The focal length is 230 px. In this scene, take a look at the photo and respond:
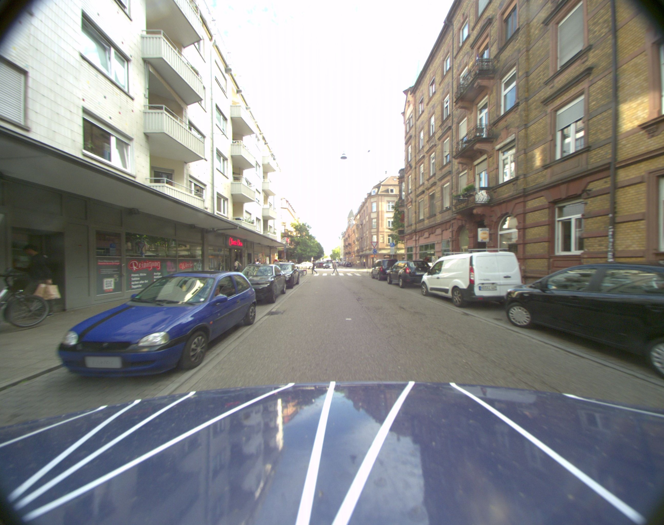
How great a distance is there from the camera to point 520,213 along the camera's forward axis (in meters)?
10.8

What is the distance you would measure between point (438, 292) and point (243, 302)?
7.07 meters

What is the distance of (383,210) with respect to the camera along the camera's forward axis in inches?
1925

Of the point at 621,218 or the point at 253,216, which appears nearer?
the point at 621,218

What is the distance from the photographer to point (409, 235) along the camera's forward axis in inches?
998

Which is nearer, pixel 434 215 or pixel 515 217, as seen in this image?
pixel 515 217

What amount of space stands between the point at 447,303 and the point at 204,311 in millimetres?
8517

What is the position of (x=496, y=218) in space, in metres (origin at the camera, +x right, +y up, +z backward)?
(8.61, 2.45, -12.33)

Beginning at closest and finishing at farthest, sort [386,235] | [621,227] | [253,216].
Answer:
[621,227] < [253,216] < [386,235]

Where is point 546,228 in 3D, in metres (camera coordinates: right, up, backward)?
(8.78, 1.52, -9.62)

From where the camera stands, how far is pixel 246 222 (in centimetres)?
1929

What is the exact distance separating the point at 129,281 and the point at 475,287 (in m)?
11.9

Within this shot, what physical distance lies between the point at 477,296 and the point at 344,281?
13.0 meters

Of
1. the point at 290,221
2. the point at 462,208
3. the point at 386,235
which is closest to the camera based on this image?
the point at 462,208

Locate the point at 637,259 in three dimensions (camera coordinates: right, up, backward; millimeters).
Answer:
(8788, 174, -6736)

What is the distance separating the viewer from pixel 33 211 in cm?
586

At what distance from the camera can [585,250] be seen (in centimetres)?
814

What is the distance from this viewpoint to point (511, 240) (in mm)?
12552

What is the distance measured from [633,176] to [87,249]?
16509mm

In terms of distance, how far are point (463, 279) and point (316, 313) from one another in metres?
4.85

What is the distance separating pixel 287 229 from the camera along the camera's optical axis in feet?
193

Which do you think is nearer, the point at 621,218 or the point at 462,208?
the point at 621,218

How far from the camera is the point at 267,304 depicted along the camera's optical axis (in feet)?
31.3
